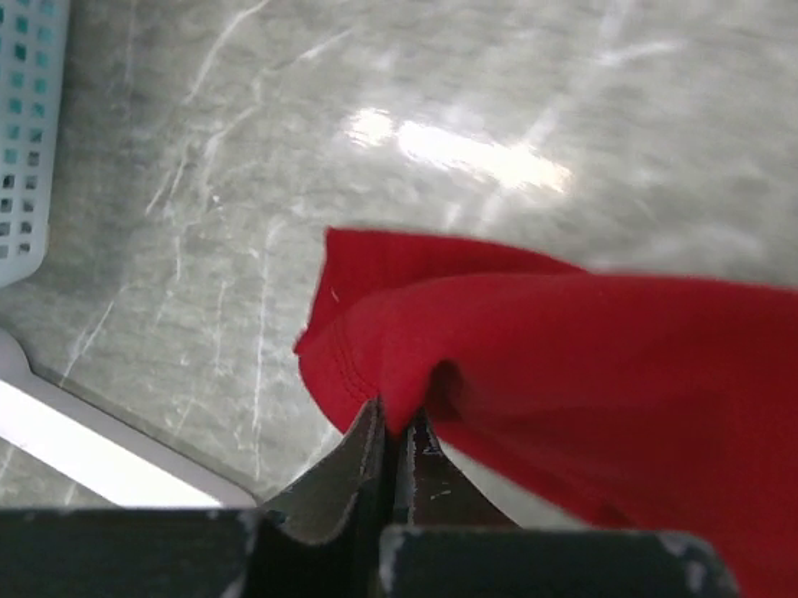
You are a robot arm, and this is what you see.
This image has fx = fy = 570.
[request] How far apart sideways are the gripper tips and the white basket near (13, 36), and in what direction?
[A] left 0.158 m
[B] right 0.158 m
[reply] A
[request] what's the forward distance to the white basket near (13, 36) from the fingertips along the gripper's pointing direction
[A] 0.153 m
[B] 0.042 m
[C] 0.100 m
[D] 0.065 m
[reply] A
